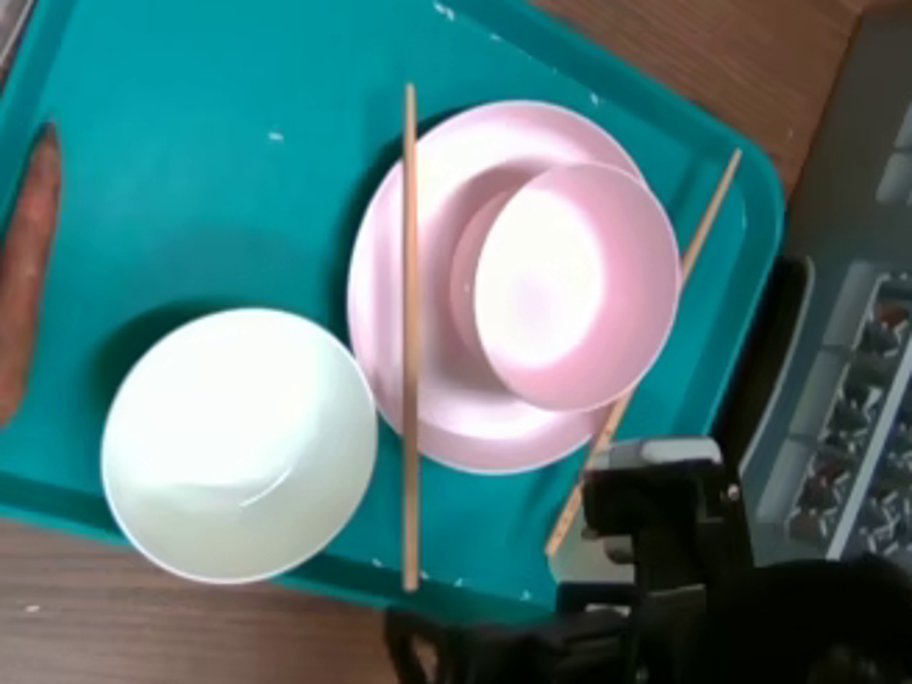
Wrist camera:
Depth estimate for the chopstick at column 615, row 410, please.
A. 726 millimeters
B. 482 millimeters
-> B
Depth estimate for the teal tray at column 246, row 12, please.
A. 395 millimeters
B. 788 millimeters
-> A
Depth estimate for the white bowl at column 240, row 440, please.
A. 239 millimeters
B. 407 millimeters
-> B
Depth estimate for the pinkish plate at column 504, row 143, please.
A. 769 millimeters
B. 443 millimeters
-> B
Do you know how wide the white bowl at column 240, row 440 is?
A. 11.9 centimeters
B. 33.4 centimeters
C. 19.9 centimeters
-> A
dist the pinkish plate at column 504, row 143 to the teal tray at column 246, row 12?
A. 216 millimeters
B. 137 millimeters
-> B
